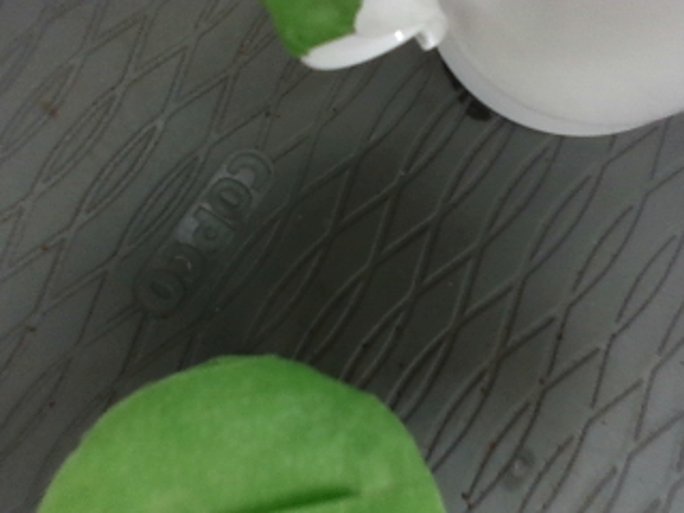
1. If you measured from the camera, would the surface at (253, 454) or the surface at (390, 129) be closer?
The surface at (253, 454) is closer to the camera.
2. The surface at (347, 338) — depth?
Maybe 12.4 cm.
3. Which object lies further away from the lens, the surface at (48, 302) or the surface at (648, 60)?
The surface at (48, 302) is further away.
4. From this vantage point, how far off is the surface at (375, 439)?
Somewhere near 8.2 cm.
5. is the surface at (58, 417) further away than 20 cm from cam
Answer yes or no.
No.
